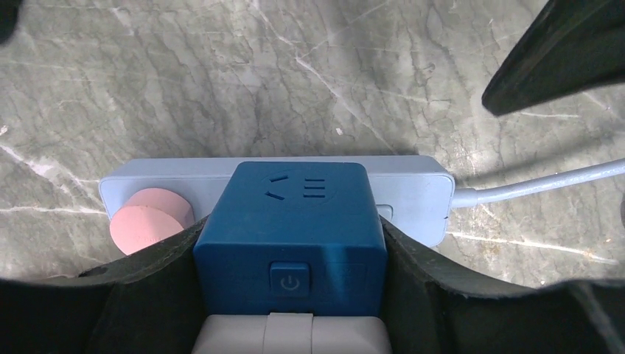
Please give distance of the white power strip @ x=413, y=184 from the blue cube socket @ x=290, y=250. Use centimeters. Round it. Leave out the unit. 8
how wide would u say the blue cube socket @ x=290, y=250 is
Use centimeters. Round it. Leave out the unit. 6
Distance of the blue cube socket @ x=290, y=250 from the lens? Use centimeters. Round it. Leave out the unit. 9
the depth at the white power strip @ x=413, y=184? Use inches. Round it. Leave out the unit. 6
